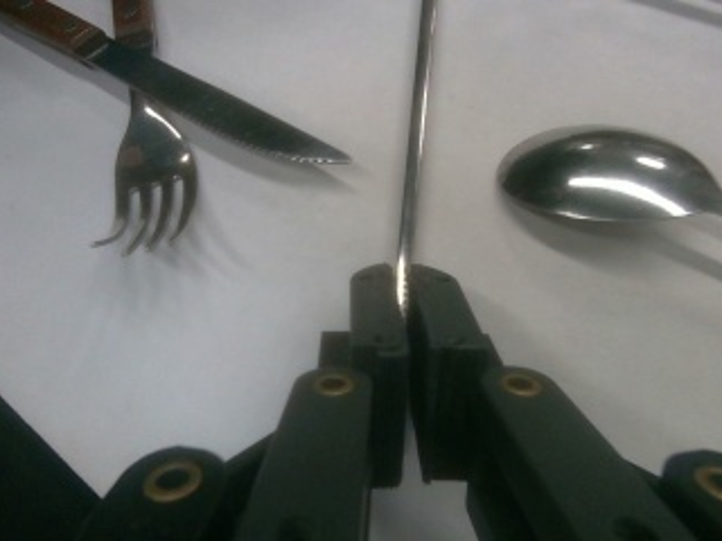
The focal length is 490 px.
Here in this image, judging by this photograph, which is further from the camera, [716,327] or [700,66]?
[700,66]

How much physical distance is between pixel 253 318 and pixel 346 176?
5.0 cm

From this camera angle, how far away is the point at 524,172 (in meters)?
0.133

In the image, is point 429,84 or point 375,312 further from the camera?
point 429,84

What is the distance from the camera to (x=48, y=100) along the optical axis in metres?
0.166

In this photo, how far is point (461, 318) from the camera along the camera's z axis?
0.081 metres

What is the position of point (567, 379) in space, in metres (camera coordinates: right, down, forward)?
(0.046, 0.025, 0.110)

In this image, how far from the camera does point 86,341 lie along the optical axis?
12.1cm

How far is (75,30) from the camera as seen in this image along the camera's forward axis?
171 millimetres

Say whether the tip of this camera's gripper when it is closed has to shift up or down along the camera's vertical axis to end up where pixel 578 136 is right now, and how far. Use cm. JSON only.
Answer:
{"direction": "up", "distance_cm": 4.4}

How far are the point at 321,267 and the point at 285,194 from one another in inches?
1.05

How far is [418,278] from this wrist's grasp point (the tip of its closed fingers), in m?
0.019

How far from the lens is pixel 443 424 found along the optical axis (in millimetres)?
75

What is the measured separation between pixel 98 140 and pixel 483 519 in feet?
0.505

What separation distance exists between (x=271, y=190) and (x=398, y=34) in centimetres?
7.9

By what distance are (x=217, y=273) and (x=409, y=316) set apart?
6.1cm

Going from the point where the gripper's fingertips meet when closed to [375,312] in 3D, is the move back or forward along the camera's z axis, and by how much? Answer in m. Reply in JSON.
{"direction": "back", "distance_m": 0.028}

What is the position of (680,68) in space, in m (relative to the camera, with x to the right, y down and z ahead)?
(0.102, -0.065, 0.157)

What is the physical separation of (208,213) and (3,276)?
5.8 cm

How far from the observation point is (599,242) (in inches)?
4.99

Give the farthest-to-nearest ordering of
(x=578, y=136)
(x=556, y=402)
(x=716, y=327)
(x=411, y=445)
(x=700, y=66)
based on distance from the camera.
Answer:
(x=700, y=66) → (x=578, y=136) → (x=716, y=327) → (x=411, y=445) → (x=556, y=402)

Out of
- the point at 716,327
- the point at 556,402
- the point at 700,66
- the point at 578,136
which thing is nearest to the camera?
the point at 556,402

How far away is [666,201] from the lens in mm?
118

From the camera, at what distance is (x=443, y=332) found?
0.077 m

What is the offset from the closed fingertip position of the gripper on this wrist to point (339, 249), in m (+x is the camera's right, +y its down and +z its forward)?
(-0.013, -0.012, 0.018)

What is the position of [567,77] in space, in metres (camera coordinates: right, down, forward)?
(0.066, -0.062, 0.158)

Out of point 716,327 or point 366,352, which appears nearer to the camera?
point 366,352
